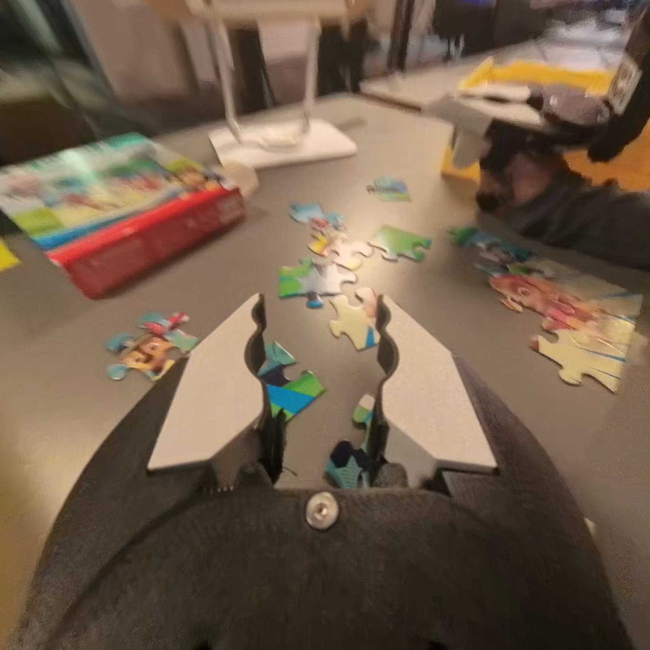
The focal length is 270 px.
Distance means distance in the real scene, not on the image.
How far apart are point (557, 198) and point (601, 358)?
0.553 ft

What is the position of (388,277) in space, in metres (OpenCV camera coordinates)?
(0.063, -0.047, 0.267)

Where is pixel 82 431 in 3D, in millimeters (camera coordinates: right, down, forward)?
(-154, 68, 173)

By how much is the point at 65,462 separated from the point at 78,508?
6.23 inches

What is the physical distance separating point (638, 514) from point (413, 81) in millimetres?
957

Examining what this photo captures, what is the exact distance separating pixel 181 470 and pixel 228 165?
17.65 inches

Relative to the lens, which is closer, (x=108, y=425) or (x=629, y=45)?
(x=108, y=425)

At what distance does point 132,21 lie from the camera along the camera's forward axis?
2657 mm

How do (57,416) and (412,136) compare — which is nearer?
(57,416)

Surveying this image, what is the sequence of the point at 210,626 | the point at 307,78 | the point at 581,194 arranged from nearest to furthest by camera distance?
the point at 210,626
the point at 581,194
the point at 307,78

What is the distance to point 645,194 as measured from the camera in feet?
0.844

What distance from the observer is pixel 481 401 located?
0.251 feet

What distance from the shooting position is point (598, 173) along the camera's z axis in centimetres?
32.3

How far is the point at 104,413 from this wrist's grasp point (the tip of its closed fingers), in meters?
0.166

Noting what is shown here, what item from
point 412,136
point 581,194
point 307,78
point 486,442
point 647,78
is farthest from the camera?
point 412,136

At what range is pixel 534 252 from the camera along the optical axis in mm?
295

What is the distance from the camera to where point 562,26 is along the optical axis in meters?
1.445

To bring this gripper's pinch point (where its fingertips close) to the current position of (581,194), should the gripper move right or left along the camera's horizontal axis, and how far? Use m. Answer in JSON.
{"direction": "right", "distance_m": 0.253}

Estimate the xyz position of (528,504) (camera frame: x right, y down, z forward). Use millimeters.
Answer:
(41, 36, 55)

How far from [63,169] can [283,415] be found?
0.375 m

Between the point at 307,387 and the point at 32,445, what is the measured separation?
0.172 metres

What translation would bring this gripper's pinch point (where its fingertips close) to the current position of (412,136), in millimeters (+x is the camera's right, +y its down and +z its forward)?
(163, -336, 356)

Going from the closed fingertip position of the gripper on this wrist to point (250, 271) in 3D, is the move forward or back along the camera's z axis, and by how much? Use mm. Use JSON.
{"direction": "forward", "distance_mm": 118}

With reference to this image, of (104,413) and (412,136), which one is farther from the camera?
(412,136)

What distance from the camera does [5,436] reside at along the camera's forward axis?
17.0cm

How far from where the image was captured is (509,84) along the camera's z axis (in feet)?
0.869

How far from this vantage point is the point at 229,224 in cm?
31.6
